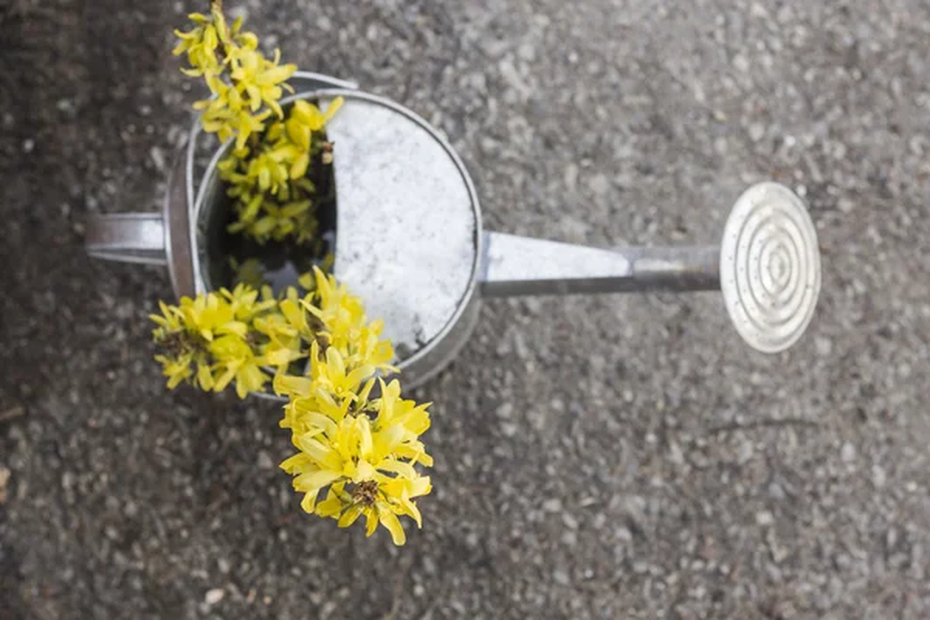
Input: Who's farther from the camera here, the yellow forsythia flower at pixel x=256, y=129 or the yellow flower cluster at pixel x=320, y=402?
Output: yellow forsythia flower
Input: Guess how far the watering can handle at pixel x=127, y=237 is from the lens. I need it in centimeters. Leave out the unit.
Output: 85
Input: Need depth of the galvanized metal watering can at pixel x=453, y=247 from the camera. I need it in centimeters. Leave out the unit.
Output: 84
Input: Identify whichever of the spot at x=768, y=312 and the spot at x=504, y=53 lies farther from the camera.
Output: spot at x=504, y=53
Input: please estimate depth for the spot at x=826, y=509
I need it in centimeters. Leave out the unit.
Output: 108
